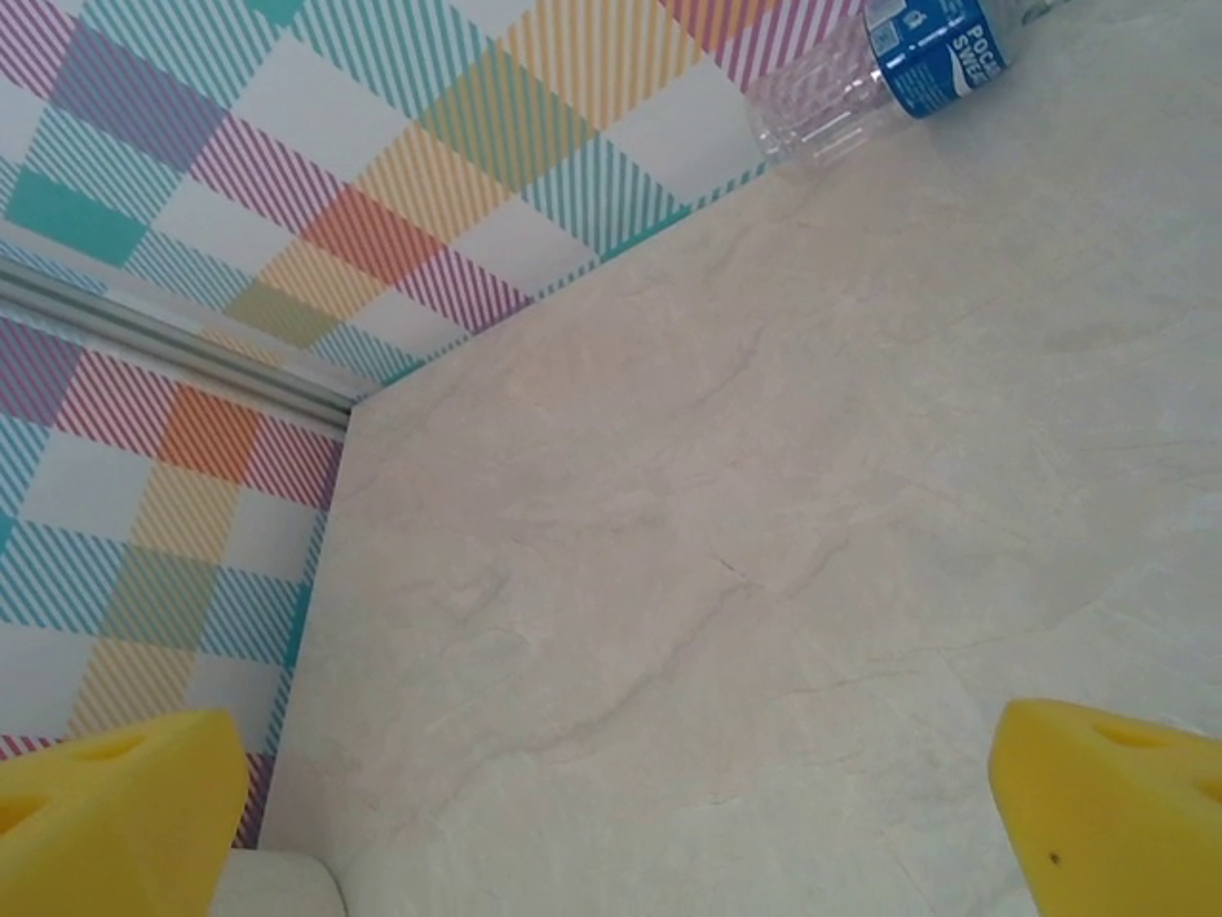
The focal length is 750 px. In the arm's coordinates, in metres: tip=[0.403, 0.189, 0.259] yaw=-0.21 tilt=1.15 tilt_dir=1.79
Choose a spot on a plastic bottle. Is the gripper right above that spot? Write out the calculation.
Plastic bottle: pixel (905, 58)
Going straight down, the gripper lands at: (1123, 832)
Error right in the picture ≈ 0.026 m (as if seen from straight overhead; perspective puts the point's pixel left of the landing spot)
Error up in the picture ≈ 0.327 m
Picture right, in the arm's axes = (cos(yaw), sin(yaw)) = (cos(-0.21), sin(-0.21)) = (0.978, -0.208)
Picture up, in the arm's axes = (-sin(yaw), cos(yaw)) = (0.208, 0.978)
Move = error right × picture right + error up × picture up = 0.026 × (0.978, -0.208) + 0.327 × (0.208, 0.978) = (0.093, 0.314) m
Target = tip + move = (0.403, 0.189) + (0.093, 0.314) = (0.496, 0.503) m
Distance to move = √(0.093² + 0.314²) = 0.327 m
Lined up (within 0.02 m)? 0.327 ≥ 0.02, so no
